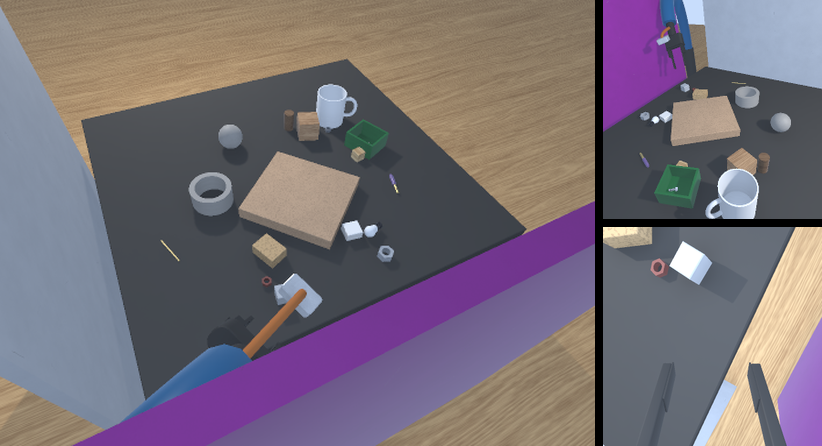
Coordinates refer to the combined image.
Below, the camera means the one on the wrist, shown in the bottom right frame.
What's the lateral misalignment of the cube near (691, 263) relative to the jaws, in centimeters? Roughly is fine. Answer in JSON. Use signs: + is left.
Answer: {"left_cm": 2}
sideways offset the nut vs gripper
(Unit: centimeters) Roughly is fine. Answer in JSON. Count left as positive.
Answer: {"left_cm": 7}
